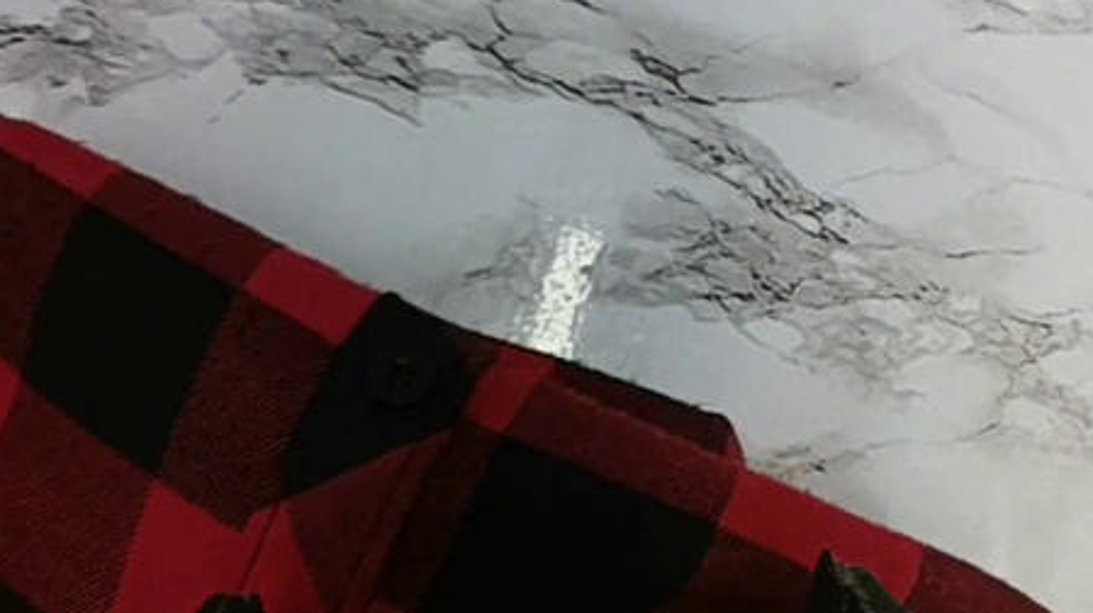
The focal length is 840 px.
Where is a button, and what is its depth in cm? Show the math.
Position in the image: (400, 378)
Endpoints: (366, 377), (434, 377)
Size in pixels = 434 − 366 = 68 px
True size ≈ 1.2 cm
Depth = focal length × true size / size in pixels = 840 × 1.2 / 68 = 14.8 cm
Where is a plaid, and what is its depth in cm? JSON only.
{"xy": [529, 580], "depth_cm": 13.5}
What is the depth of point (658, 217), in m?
0.196
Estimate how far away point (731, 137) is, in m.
0.202
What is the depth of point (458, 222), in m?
0.196
